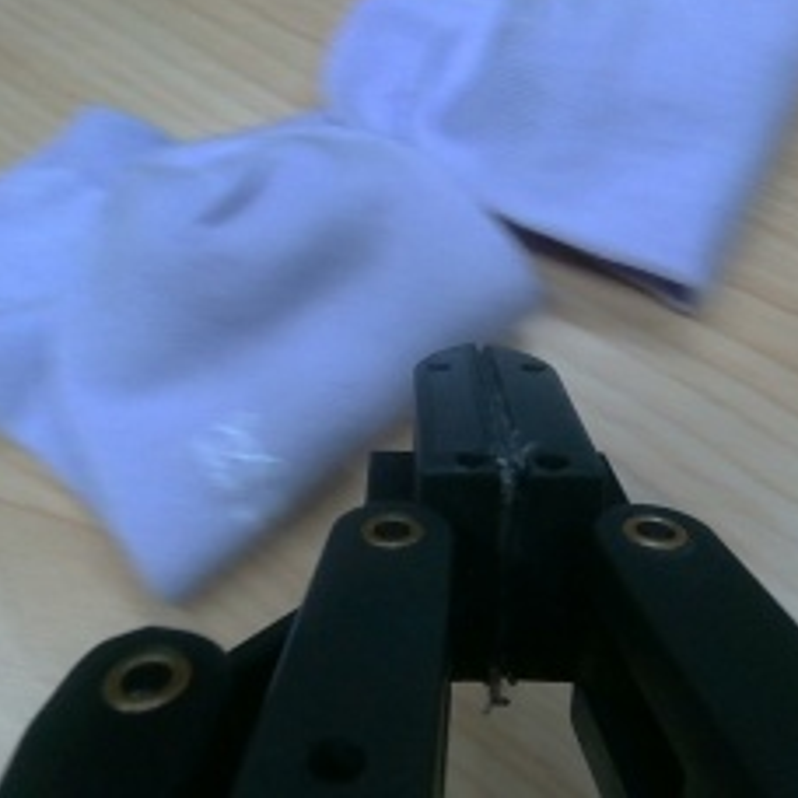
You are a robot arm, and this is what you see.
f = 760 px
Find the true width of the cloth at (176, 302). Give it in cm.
8.7 cm
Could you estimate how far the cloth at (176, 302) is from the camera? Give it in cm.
13.4 cm
